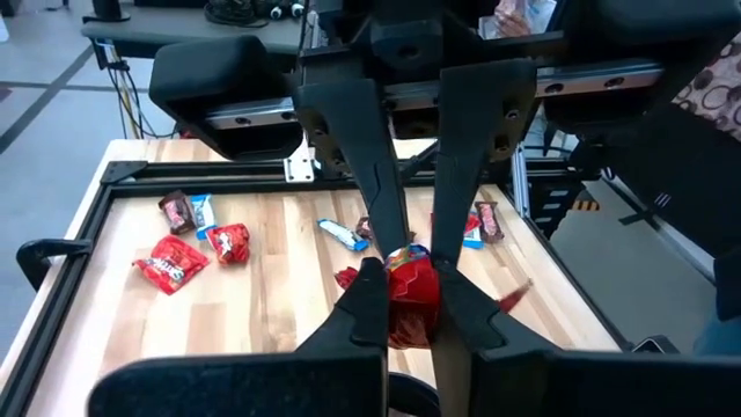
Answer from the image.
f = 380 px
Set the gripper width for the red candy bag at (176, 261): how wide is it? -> I'd estimate 6.7 centimeters.
